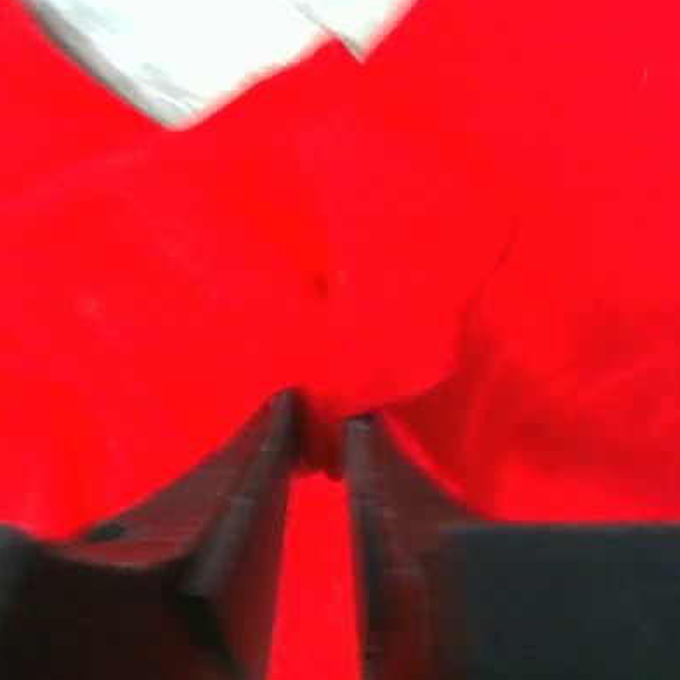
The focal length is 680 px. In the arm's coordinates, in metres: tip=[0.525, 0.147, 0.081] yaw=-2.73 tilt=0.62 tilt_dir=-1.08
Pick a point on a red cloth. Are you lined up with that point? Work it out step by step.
Red cloth: pixel (573, 229)
Where the gripper would land if lowered straight down: (334, 344)
Gap right in the picture ~ 0.067 m
Gap up in the picture ~ 0.032 m
Picture right, in the arm's axes = (cos(yaw), sin(yaw)) = (cos(-2.73), sin(-2.73)) = (-0.916, -0.400)
Picture up, in the arm's axes = (-sin(yaw), cos(yaw)) = (0.400, -0.916)
Move = gap right * picture right + gap up * picture up = 0.067 * (-0.916, -0.400) + 0.032 * (0.400, -0.916) = (-0.049, -0.056) m
Target = tip + move = (0.525, 0.147) + (-0.049, -0.056) = (0.476, 0.091) m
Length of the move = sqrt((-0.049)**2 + (-0.056)**2) = 0.074 m
Lined up (within 0.02 m)? 0.074 >= 0.02, so no
